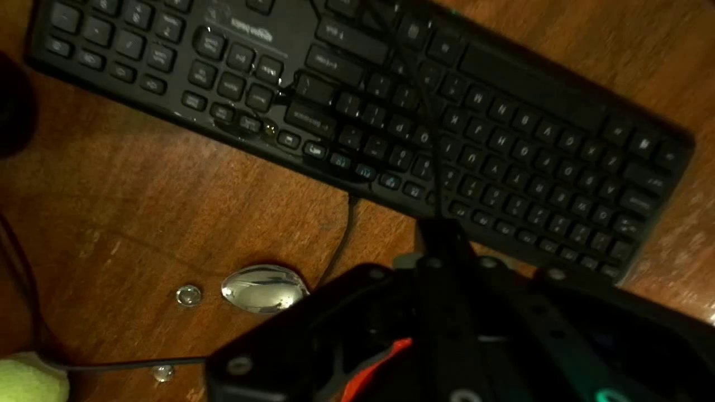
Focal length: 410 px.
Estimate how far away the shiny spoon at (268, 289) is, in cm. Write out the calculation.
True size ~ 6.5 cm
Opposite edges: (221, 289), (307, 289)
Apparent size = 307 - 221 = 86 px
Distance = focal length * true size / apparent size = 410 * 6.5 / 86 = 31.0 cm
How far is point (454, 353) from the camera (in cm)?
8.1
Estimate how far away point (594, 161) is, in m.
0.300
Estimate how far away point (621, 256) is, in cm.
32.0
